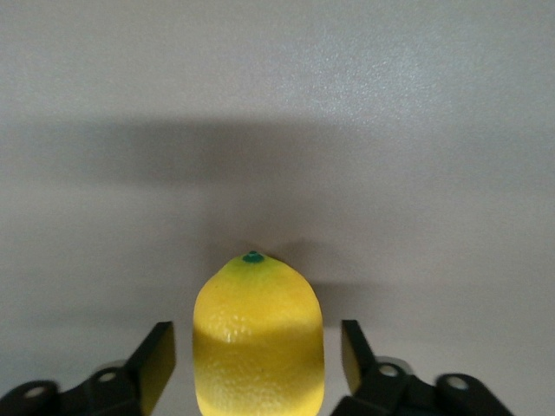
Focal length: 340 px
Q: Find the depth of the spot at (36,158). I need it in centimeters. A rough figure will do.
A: 16 cm
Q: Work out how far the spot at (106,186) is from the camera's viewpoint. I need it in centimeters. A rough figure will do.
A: 16 cm
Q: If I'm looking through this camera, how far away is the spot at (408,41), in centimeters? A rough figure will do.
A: 14 cm
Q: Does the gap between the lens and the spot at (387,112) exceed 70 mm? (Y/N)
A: Y
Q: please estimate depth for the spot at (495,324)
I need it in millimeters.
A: 175 mm
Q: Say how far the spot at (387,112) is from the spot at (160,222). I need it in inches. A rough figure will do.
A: 5 in
